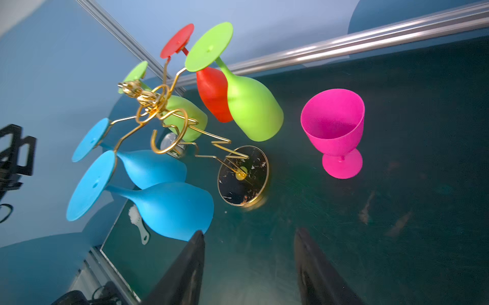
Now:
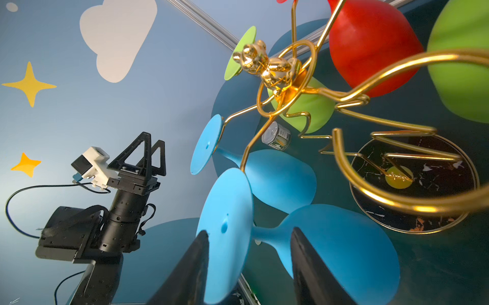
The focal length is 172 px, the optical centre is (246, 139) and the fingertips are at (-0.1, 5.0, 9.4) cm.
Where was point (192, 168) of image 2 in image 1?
[74, 157]
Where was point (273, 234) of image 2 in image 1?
[135, 193]
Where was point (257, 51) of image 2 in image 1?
[132, 86]
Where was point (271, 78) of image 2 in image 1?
[144, 102]
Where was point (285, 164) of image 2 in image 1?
[163, 160]
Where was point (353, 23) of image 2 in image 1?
[206, 80]
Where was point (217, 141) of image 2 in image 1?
[102, 137]
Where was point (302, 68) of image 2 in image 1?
[163, 100]
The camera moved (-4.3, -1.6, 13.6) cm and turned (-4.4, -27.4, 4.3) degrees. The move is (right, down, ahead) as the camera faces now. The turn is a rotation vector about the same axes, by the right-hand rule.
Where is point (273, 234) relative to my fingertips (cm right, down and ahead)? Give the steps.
Match in image 1: (135, 193)
Lens distortion: small
Corrected for the turn = (135, 193) rotated by (4.4, 27.4, -4.3) degrees = (234, 176)
Disparity in y = 176 - 234 = -58 px
Pixels from centre = 176 - 139 = 37 px
Depth = (focal length × move down - pixels from centre × move ahead) / disparity = (172 × (-1.6) - 37 × 13.6) / (-58) = (-275.2 - 503.2) / (-58) = -778.4 / (-58) = 13.4 cm
Right of the camera ≈ 2.2 cm
Down from the camera ≈ 6.9 cm
From the fingertips = (right, down, depth) - fingertips = (2.2, 6.9, 13.4) - (-0.1, 5.0, 9.4) = (2.3, 1.9, 4.0) cm
Between the fingers? no
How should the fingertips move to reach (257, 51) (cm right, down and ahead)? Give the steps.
Match in image 1: (132, 86)
Lens distortion: small
Corrected for the turn = (132, 86) rotated by (4.4, 27.4, -4.3) degrees = (223, 86)
Disparity in y = 86 - 51 = 35 px
Pixels from centre = 86 - 139 = -53 px
Depth = (focal length × move down - pixels from centre × move ahead) / disparity = (172 × (-1.6) - (-53) × 13.6) / 35 = (-275.2 - (-720.8)) / 35 = 445.6 / 35 = 12.7 cm
Right of the camera ≈ 0.8 cm
Down from the camera ≈ -6.1 cm
From the fingertips = (right, down, depth) - fingertips = (0.8, -6.1, 12.7) - (-0.1, 5.0, 9.4) = (0.9, -11.1, 3.3) cm
Between the fingers? no
